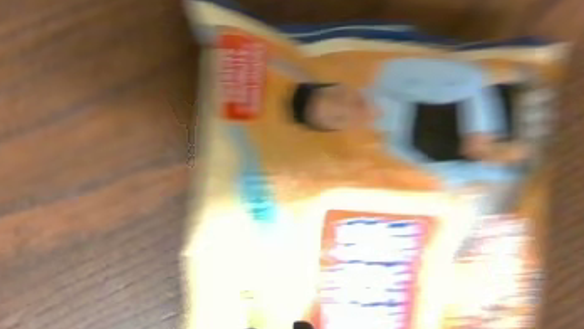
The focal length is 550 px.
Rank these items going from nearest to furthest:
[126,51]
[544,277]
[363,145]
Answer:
1. [363,145]
2. [126,51]
3. [544,277]

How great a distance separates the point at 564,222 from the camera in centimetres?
23.7

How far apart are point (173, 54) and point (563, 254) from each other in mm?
182

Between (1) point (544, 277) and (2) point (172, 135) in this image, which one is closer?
(2) point (172, 135)

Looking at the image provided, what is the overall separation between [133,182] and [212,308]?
2.24 inches

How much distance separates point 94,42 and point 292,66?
79 millimetres

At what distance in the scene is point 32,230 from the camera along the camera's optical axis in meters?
0.200

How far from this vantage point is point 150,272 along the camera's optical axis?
20.7 centimetres

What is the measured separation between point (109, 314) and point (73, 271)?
22 mm

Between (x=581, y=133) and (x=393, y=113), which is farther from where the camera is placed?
(x=581, y=133)

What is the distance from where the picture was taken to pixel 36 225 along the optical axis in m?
0.200

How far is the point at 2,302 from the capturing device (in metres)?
0.197

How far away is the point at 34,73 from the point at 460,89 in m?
0.157

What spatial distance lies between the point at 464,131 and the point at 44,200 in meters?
0.156

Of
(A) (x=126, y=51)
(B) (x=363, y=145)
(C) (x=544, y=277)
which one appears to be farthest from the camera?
(C) (x=544, y=277)

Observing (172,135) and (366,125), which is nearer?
(366,125)

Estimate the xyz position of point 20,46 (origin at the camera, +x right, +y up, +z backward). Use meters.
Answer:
(-0.103, 0.045, -0.201)

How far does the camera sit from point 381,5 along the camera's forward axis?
0.743ft

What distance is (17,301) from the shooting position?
0.650 ft

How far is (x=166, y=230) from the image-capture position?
20.9 centimetres

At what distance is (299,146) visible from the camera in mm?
186

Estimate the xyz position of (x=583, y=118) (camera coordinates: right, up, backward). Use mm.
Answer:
(125, 20, -240)

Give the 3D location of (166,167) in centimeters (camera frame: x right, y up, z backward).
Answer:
(-4.9, -0.1, -20.9)
